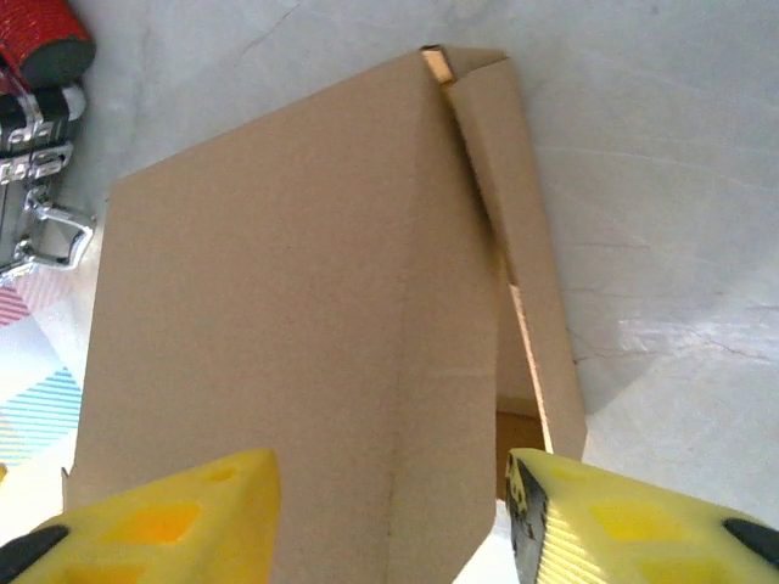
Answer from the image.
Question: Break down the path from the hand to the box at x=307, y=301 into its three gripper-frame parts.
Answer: 2.3 centimeters to the left, 1.2 centimeters up and 5.0 centimeters forward

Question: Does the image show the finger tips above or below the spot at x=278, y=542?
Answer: above

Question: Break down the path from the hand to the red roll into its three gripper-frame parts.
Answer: 16.7 centimeters to the left, 7.8 centimeters up and 19.2 centimeters forward

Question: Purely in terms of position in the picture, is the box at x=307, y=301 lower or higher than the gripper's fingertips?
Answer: higher

